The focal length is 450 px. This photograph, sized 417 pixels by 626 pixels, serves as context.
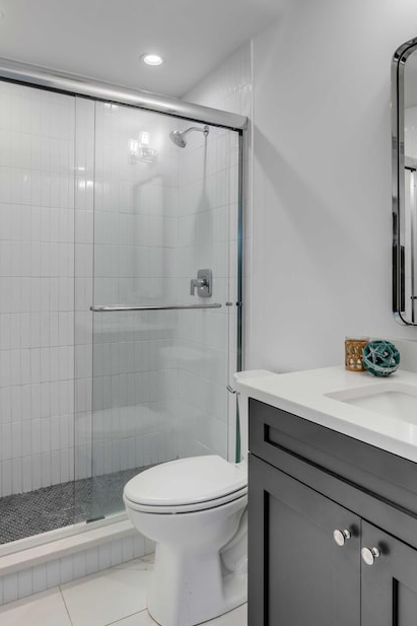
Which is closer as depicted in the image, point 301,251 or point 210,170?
point 301,251

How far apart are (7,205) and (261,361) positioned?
1561 millimetres

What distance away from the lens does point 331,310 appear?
1.65m

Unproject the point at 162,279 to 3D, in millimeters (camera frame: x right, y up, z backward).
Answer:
(-202, 156, -2030)

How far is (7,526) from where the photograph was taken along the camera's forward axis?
6.83ft

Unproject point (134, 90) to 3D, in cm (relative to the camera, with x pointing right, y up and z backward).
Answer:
(-30, 92, -181)

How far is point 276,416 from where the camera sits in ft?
3.69

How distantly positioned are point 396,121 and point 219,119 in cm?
92

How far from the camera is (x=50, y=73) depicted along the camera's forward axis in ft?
5.25

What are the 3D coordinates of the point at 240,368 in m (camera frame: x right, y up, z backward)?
(0.16, -0.27, -2.25)

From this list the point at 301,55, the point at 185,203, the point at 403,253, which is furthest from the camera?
the point at 185,203

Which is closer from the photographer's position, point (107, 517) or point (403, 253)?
point (403, 253)

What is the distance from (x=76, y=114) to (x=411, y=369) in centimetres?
187

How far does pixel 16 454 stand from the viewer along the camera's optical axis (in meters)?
2.50

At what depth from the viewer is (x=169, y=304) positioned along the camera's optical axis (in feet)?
6.78

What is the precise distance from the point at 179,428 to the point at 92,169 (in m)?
1.23

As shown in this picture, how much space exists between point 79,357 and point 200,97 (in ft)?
5.17

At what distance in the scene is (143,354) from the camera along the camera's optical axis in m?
2.01

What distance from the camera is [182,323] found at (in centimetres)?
212

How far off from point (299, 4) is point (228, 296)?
128cm

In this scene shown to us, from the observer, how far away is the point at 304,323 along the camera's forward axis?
1.79 metres

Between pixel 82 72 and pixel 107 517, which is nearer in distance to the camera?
pixel 107 517

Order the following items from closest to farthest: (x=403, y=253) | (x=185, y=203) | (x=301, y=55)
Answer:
(x=403, y=253) < (x=301, y=55) < (x=185, y=203)
